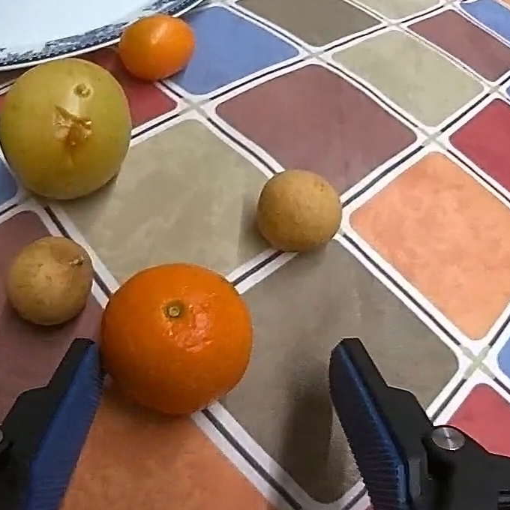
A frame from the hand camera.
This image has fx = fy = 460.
If the image's left-right axis were reversed, which side of the yellow pear would the large orange at (178, 338) be on: right or left?
A) right
B) left
B) left
In the camera image, is it false that the yellow pear isn't on the large orange at (178, 338)'s left?
A) no
B) yes
B) yes
A scanner reads this picture one horizontal line at a time, beginning with the top line. Which of the large orange at (178, 338) or the yellow pear does it reach first?
A) the large orange
B) the yellow pear
B) the yellow pear
Ranked by vertical place in the image, with rank 1 nearest the top edge, which of the large orange at (178, 338) or the yellow pear has the lower-numbered rank?
A) the large orange
B) the yellow pear
B) the yellow pear
